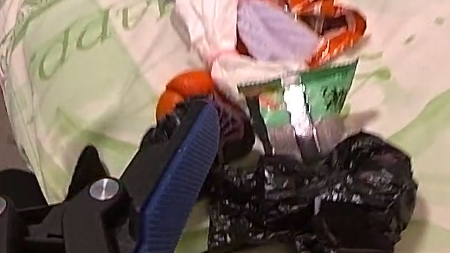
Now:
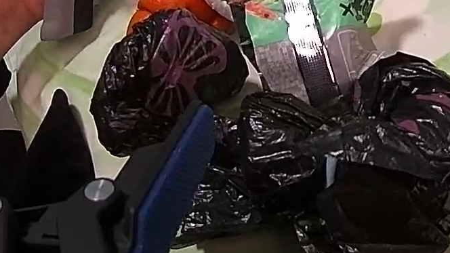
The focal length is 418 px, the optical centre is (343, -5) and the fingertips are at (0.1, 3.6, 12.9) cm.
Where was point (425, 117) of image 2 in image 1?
[379, 170]
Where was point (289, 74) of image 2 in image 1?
[290, 147]
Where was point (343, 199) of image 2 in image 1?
[327, 219]
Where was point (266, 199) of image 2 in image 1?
[275, 222]
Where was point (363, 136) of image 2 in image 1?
[339, 184]
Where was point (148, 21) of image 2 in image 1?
[178, 102]
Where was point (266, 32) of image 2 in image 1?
[274, 118]
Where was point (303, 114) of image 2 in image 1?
[299, 168]
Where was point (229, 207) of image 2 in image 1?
[244, 231]
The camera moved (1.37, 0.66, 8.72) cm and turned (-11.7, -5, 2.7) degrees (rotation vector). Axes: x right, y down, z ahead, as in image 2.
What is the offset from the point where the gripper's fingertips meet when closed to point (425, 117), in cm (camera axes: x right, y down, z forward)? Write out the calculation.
In image 1: (379, 170)
Lens distortion: too large to triangulate
Depth by eye ~ 12.0 cm
Right of the camera ~ 2.5 cm
Down from the camera ~ 3.6 cm
Offset = (right, down, depth) - fingertips = (2.5, 3.6, 12.0) - (0.1, 3.6, 12.9) = (2.4, 0.0, -0.9) cm
Between the fingers? maybe
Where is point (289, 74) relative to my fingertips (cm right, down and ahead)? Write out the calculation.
In image 1: (290, 147)
Lens distortion: small
Corrected for the turn = (290, 147) rotated by (11.7, 5, -2.7) degrees = (333, 57)
Disparity in x = 333 - 289 = 44 px
Pixels from centre = 333 - 343 = -10 px
Depth = (focal length * move right - pixels from centre * move ahead) / disparity = (418 * 1.37 - (-10) * 8.72) / 44 = (572.66 - (-87.2)) / 44 = 659.86 / 44 = 15.0 cm
Right of the camera = (x - centre x) * depth / focal length = (289 - 343) * 15.0 / 418 = -1.9 cm
Down from the camera = (y - centre y) * depth / focal length = (74 - (-5)) * 15.0 / 418 = 2.8 cm
Offset = (right, down, depth) - fingertips = (-1.9, 2.8, 15.0) - (0.1, 3.6, 12.9) = (-2.0, -0.8, 2.1) cm
Between the fingers? no
